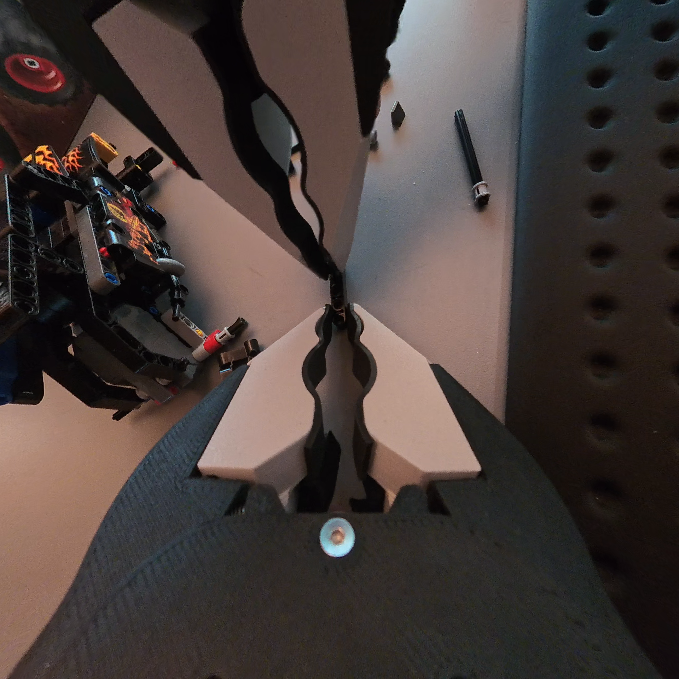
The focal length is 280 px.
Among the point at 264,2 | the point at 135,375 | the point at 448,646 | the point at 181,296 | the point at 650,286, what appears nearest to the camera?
the point at 448,646

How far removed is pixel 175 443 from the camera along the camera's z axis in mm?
69

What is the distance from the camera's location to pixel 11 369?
0.360 ft

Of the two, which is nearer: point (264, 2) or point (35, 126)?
point (264, 2)

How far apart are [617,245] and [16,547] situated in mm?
351

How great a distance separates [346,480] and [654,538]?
106 millimetres

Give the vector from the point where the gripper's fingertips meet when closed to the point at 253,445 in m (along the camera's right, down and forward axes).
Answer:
(-0.021, 0.041, -0.083)

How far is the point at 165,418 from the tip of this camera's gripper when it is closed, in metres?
0.121

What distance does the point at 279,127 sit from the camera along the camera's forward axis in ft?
0.406

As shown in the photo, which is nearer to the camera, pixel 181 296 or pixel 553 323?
pixel 553 323

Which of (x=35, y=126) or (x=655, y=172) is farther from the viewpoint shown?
(x=35, y=126)

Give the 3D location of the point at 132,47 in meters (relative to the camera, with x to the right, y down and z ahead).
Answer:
(-0.053, -0.075, 0.073)

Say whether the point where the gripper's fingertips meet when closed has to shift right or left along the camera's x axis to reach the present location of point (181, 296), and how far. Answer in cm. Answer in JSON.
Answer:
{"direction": "left", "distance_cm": 8.6}

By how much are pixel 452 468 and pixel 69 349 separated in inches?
6.48

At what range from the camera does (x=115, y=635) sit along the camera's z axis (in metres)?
0.039

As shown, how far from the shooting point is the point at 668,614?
8.4 cm

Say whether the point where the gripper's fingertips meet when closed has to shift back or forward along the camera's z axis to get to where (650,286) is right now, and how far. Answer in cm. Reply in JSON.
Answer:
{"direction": "back", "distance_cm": 4.7}

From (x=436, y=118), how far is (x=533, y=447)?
0.182 meters

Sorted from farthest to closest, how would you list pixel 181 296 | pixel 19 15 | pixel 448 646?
pixel 19 15
pixel 181 296
pixel 448 646

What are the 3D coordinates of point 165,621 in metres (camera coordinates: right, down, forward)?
(-0.025, 0.040, 0.040)

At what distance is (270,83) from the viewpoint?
3.00 inches

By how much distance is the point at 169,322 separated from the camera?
155 mm

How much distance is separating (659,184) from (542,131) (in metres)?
0.051

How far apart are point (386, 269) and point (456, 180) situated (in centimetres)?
6.2

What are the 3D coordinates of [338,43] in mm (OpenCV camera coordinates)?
(0, -71, 68)

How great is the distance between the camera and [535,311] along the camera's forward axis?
11.7cm

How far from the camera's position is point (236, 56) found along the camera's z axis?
81mm
